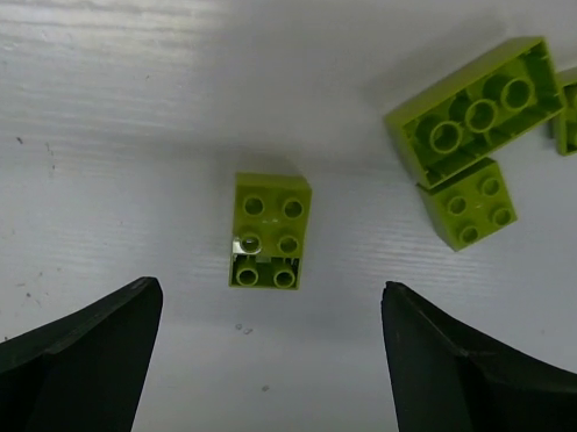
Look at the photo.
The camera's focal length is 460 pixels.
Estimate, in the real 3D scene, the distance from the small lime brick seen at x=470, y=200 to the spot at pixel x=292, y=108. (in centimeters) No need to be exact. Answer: 9 cm
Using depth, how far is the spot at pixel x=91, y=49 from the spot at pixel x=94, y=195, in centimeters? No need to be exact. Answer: 6 cm
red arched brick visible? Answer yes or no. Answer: no
